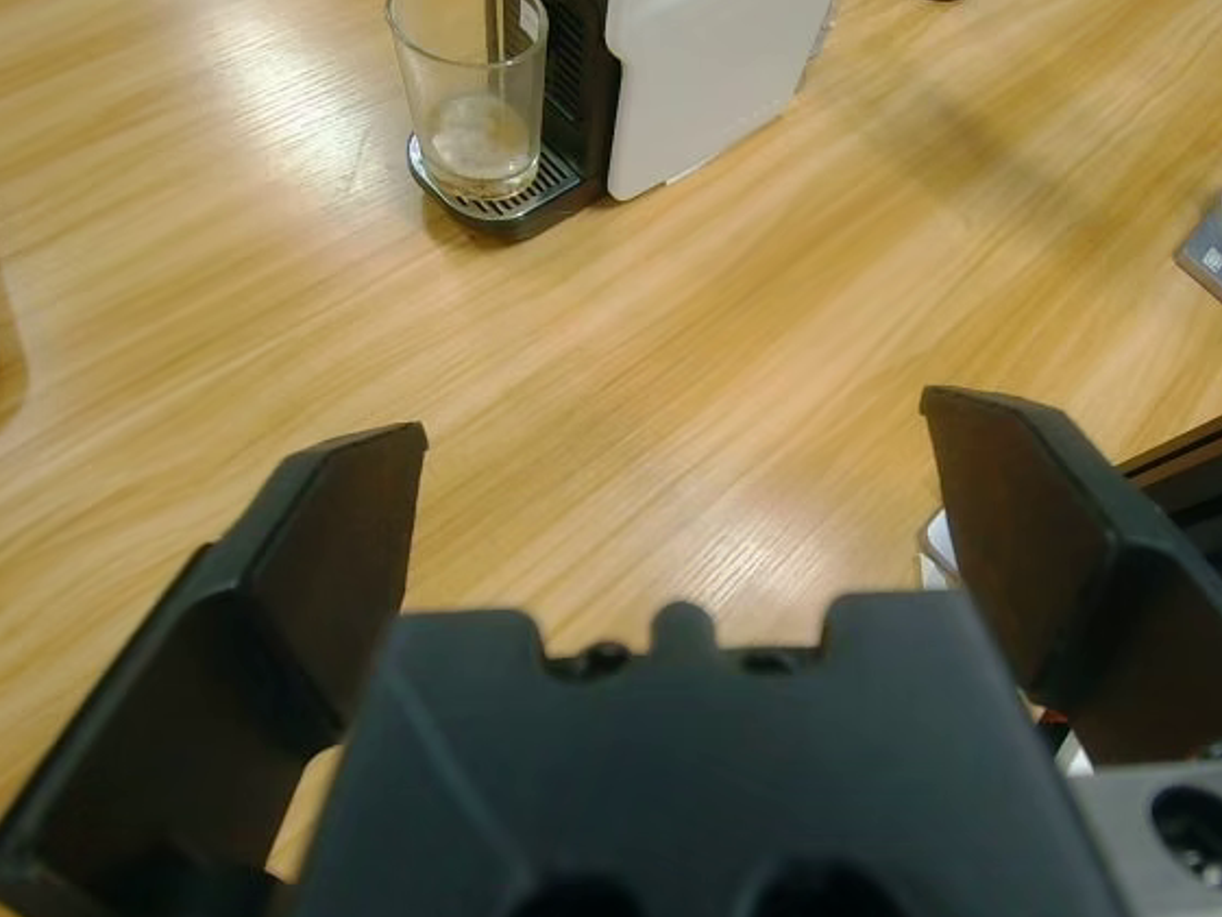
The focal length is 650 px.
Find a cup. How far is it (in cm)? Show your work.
Pixel: (467, 22)
Edge pixels: (404, 81), (543, 81)
Span in pixels = 543 - 404 = 139 px
Real span ≈ 6.4 cm
Distance = focal length * real span / span in pixels = 650 * 6.4 / 139 = 29.9 cm
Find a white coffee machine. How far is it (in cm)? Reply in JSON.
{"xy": [685, 11], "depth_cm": 31.5}
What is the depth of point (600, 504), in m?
0.334
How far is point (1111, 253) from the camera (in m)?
0.493
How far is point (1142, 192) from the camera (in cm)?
53.2
